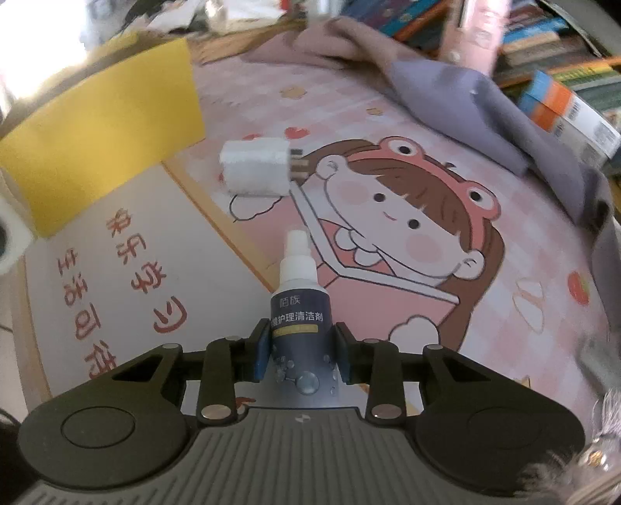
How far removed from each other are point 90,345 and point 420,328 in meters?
0.228

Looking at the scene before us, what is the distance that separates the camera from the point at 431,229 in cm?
21.4

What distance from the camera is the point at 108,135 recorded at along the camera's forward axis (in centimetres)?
20.3

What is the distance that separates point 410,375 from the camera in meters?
0.084

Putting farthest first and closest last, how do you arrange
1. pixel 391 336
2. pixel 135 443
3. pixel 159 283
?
pixel 159 283 → pixel 391 336 → pixel 135 443

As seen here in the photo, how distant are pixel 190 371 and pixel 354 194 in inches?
7.55

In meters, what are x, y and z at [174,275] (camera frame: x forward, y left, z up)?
(0.192, 0.089, -0.012)

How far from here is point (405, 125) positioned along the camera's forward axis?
0.295m

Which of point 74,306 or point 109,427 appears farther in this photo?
point 74,306

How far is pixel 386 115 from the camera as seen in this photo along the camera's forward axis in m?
0.306

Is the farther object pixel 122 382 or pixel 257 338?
pixel 257 338

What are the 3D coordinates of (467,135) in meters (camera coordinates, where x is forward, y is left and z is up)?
(0.265, -0.188, 0.138)

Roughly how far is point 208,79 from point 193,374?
1.493 ft

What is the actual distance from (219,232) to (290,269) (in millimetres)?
98

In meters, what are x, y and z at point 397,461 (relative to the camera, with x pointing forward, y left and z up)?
(0.042, -0.018, -0.037)

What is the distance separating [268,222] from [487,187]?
0.722 ft

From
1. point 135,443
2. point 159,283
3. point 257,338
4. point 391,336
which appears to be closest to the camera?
point 135,443

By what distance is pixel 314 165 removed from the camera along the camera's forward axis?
25.3cm

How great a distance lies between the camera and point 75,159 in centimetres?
19.3

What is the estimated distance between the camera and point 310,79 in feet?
1.191

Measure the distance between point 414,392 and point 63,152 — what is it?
322 millimetres

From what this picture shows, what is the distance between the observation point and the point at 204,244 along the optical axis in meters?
0.206

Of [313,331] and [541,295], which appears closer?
[313,331]
